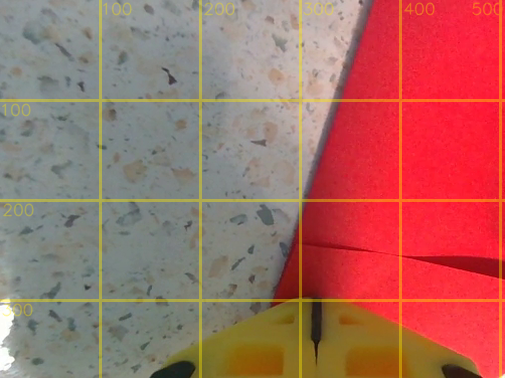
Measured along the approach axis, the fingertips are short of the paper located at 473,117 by 31 mm.
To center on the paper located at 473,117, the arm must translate right.
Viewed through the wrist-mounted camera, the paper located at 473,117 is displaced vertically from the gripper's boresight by 40 mm up.
